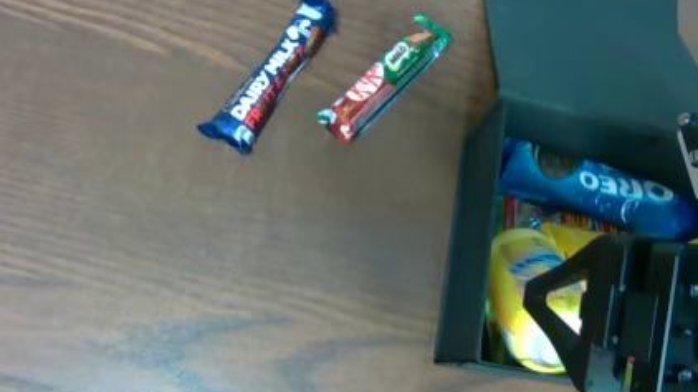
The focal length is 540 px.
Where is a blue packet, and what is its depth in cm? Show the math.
Location: (574, 186)
Endpoints: (595, 217), (610, 167)
Span in pixels = √((610 − 595)² + (217 − 167)²) = 52 px
Actual span ≈ 4.0 cm
Distance = focal length × actual span / span in pixels = 540 × 4.0 / 52 = 41.5 cm
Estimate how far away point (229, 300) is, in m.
0.373
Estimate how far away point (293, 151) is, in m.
0.407
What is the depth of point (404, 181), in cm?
42.0
